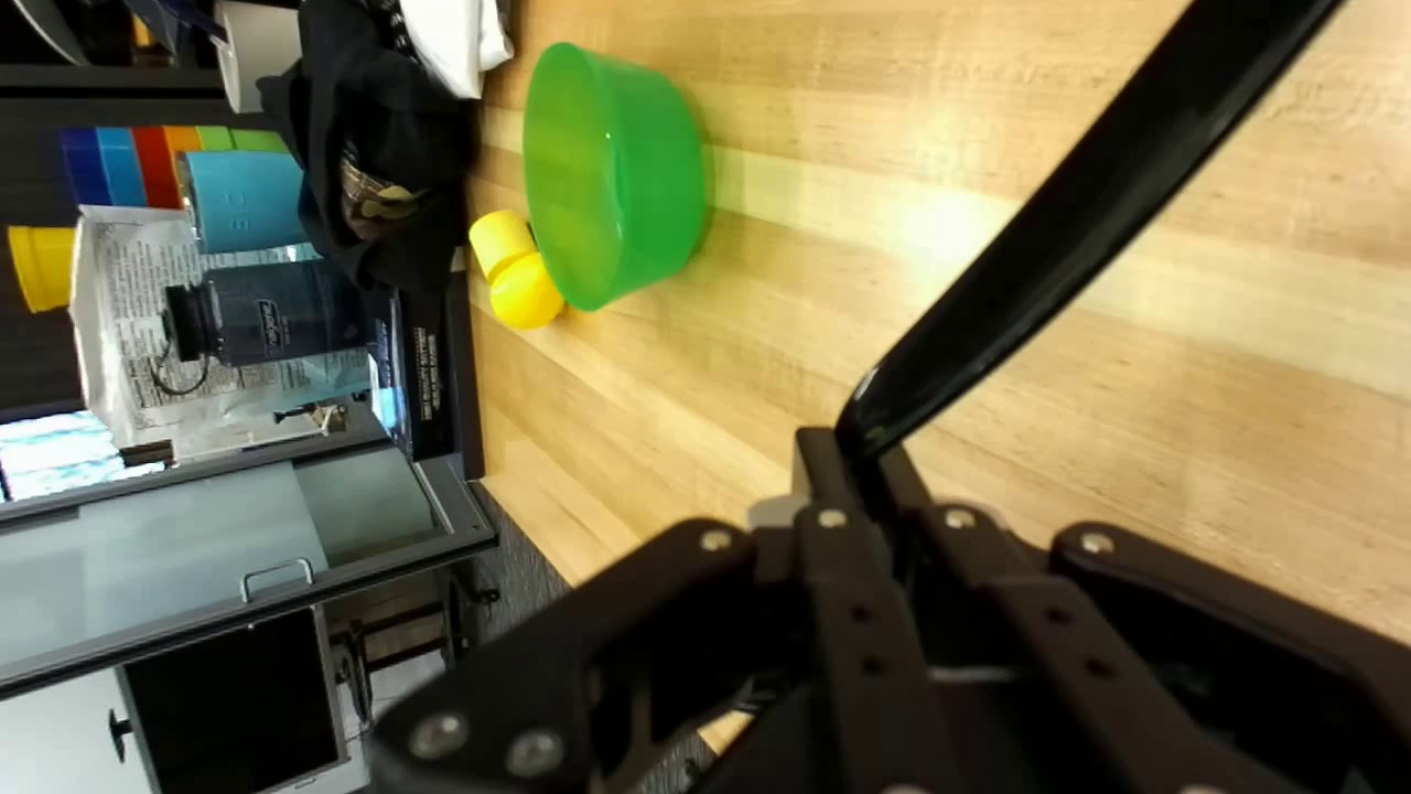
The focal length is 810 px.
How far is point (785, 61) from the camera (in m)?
0.314
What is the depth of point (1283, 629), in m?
0.100
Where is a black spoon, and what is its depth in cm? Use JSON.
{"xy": [1057, 260], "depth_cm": 11.2}
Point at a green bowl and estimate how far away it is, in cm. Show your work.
Location: (671, 182)
Opposite edges: (618, 60), (618, 298)
Size in the image = 298 − 60 = 238 px
Real size ≈ 10.3 cm
Depth = focal length × real size ÷ size in the image = 810 × 10.3 ÷ 238 = 35.1 cm
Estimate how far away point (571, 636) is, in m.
0.097
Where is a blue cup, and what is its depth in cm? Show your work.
Location: (249, 200)
Opposite edges: (239, 150), (249, 250)
Size in the image = √((249 − 239)² + (250 − 150)²) = 100 px
Real size ≈ 8.2 cm
Depth = focal length × real size ÷ size in the image = 810 × 8.2 ÷ 100 = 66.4 cm
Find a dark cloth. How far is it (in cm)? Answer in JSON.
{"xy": [385, 121], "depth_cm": 54.9}
